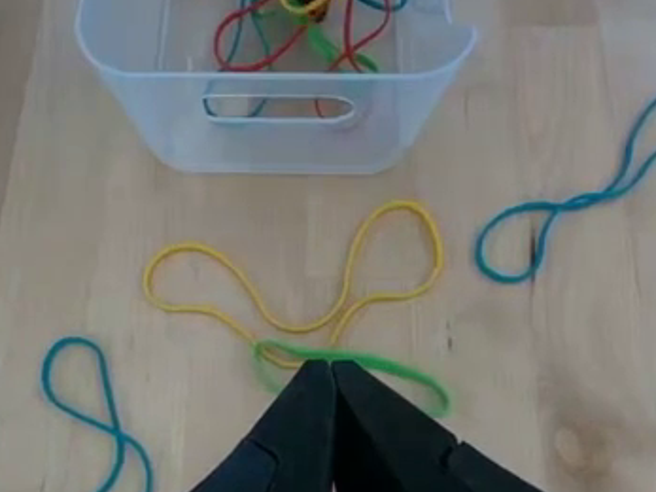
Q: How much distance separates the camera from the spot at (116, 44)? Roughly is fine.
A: Its depth is about 26 centimeters.
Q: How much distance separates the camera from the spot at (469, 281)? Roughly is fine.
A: Its depth is about 27 centimeters.
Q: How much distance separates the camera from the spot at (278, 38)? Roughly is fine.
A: Its depth is about 31 centimeters.
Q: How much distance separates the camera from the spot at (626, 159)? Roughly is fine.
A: Its depth is about 30 centimeters.
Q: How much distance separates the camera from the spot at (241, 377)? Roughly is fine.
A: Its depth is about 25 centimeters.
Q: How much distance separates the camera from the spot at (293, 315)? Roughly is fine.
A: Its depth is about 26 centimeters.
